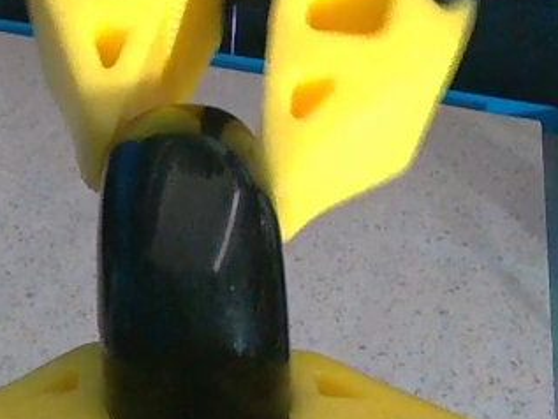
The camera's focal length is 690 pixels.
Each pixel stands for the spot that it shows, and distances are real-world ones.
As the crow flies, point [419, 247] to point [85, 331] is 23 cm.
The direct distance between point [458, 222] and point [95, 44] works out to 45 cm.
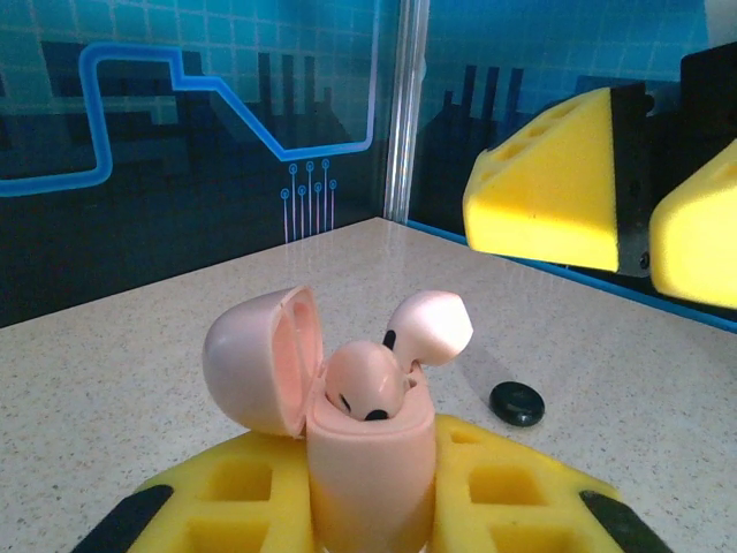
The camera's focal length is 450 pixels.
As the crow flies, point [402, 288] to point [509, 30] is 46 cm.
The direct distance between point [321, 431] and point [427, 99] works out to 88 cm.
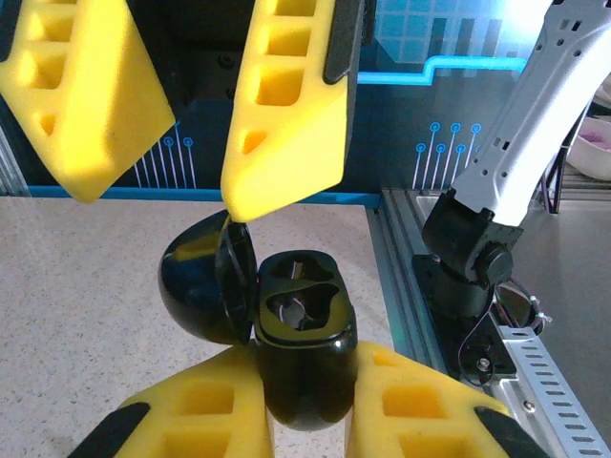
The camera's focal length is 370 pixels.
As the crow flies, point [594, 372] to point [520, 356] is 8 cm.
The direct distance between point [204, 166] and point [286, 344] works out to 69 cm.
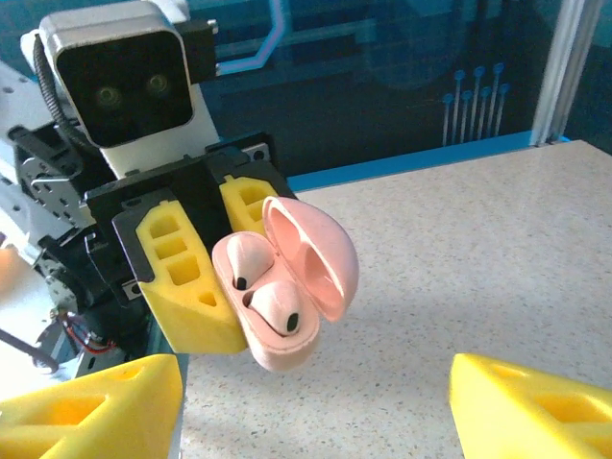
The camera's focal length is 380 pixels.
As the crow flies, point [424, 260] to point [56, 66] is 45 cm.
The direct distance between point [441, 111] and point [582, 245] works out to 35 cm.
